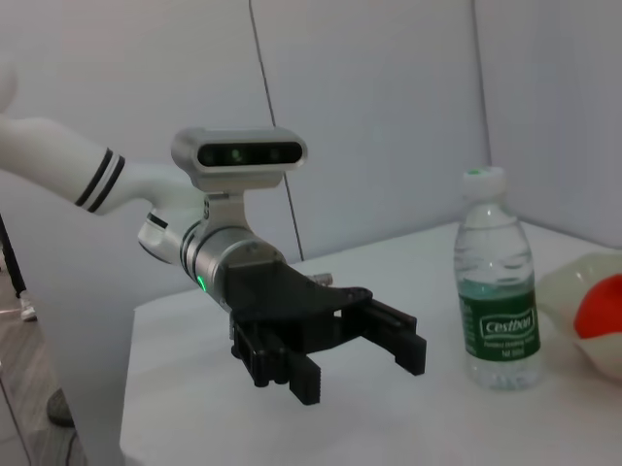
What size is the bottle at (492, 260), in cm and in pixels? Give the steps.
Actual size ≈ 17.4 cm
Opposite edges: (481, 168), (509, 389)
Size in pixels = √((509 - 481)² + (389 - 168)²) = 223 px
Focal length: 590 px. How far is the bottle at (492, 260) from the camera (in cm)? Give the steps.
Distance = focal length × actual size / size in pixels = 590 × 17.4 / 223 = 46.0 cm
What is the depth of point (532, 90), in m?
0.817
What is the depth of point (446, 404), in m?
0.467
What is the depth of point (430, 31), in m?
0.902
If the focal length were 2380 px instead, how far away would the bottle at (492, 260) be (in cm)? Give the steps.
Distance = focal length × actual size / size in pixels = 2380 × 17.4 / 223 = 185.7 cm
